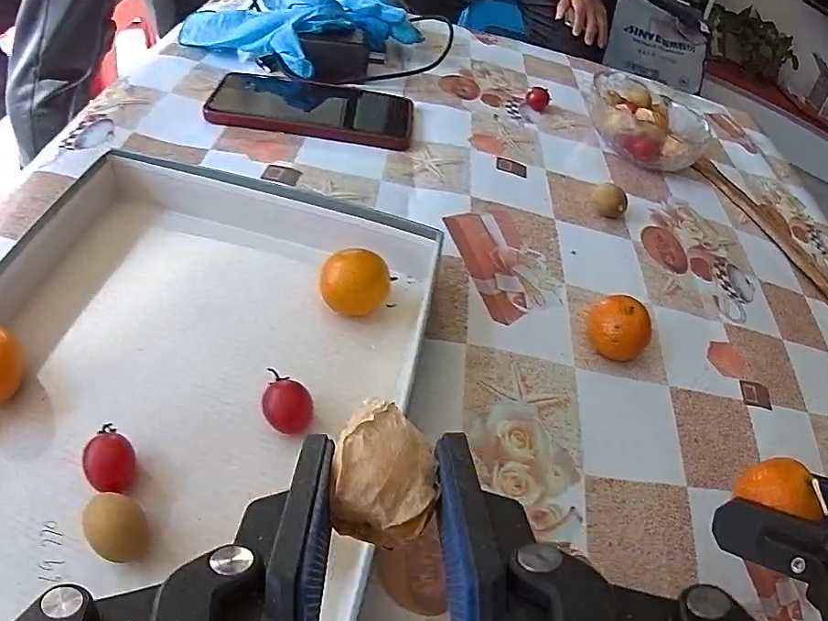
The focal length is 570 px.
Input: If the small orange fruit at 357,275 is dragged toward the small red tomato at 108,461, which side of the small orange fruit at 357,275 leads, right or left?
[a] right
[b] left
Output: b
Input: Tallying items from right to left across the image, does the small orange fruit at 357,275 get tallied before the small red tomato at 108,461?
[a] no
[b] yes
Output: b
